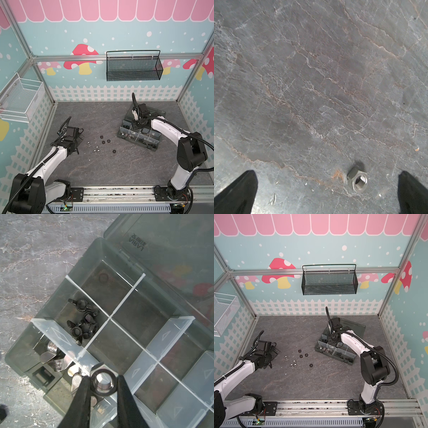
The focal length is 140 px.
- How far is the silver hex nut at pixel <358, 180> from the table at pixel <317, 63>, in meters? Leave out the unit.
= 0.148
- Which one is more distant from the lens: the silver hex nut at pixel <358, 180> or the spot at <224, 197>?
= silver hex nut at pixel <358, 180>
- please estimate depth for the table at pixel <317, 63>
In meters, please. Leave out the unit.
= 0.170
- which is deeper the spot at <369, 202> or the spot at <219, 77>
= spot at <369, 202>
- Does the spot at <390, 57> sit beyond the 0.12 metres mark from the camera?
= Yes.
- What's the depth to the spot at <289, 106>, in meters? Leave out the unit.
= 0.161
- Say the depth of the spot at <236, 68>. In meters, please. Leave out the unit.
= 0.143
